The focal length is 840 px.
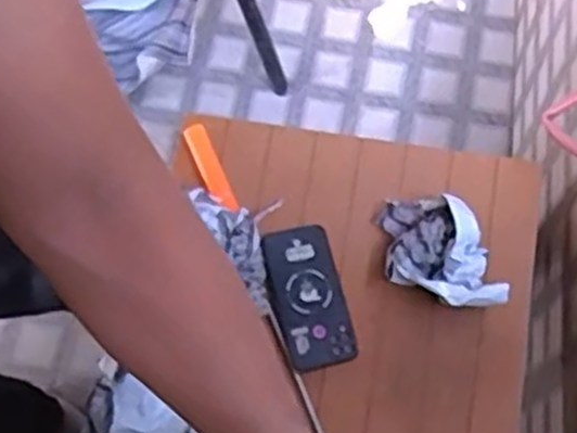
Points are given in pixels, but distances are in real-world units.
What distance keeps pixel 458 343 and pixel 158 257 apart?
62.9 cm

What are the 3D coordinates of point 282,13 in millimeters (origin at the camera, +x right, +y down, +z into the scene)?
(-11, -388, 1612)

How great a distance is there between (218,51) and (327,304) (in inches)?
29.72

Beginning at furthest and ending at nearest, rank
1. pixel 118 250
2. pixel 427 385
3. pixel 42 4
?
pixel 427 385 > pixel 118 250 > pixel 42 4

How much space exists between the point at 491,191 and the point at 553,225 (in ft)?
0.50

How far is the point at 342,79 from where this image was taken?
1581mm

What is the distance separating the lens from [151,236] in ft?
1.29

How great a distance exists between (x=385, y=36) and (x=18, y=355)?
87.5cm

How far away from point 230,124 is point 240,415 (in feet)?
2.11

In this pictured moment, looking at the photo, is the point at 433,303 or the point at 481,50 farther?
the point at 481,50

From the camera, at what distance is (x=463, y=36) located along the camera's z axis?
62.72 inches

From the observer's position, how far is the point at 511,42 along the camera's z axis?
155.9 centimetres

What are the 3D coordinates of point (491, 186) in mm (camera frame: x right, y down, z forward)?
(250, -37, 1024)

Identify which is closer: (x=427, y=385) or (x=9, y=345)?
(x=427, y=385)

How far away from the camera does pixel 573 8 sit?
1.11m

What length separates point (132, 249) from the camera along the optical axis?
395 mm

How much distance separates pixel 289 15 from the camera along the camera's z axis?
5.290 ft

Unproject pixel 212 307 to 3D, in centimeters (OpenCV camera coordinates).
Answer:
(-3.7, 4.4, 41.3)

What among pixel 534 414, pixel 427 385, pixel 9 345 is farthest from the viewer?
pixel 9 345

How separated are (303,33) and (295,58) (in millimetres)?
50

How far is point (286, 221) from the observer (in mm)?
1008

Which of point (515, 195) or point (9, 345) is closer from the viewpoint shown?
point (515, 195)

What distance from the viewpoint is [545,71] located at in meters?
1.25
